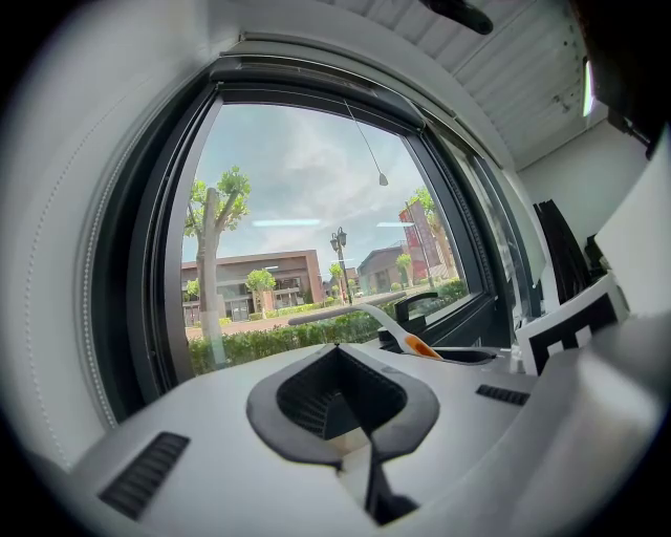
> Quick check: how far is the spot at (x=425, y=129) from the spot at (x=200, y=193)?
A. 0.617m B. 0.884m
B
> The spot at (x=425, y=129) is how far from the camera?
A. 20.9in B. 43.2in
A
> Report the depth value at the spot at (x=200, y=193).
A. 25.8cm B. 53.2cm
A
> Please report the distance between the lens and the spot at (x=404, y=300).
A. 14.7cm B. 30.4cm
B
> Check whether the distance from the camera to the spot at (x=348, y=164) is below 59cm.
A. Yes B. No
A
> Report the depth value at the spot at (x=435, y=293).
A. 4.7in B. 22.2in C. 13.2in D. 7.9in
C
